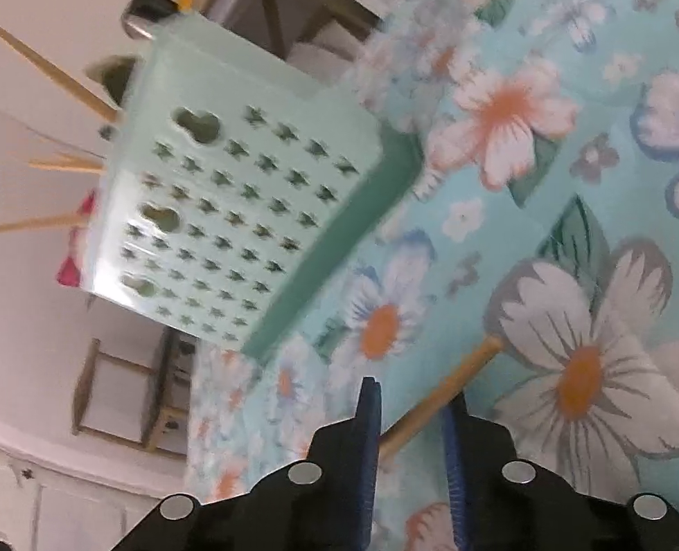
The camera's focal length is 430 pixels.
Question: Of the surface at (59, 262) and the surface at (334, 398), which one is farther from the camera? Return JSON.
Answer: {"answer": "surface at (59, 262)"}

Question: Length of the straight line joining the surface at (603, 255) and the surface at (52, 304)? (in centimetres) Return JSON.
Answer: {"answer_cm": 200.6}

Question: Which one is more in the foreground, the surface at (426, 347) or the surface at (603, 255)? Return JSON.
Answer: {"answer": "surface at (603, 255)"}

Question: depth of the surface at (52, 304)
(in centimetres) Return JSON.
Answer: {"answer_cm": 157.1}

Question: From the camera's point of view, is the surface at (562, 453) or the surface at (369, 393) farther away? Return JSON.
Answer: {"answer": "surface at (369, 393)"}

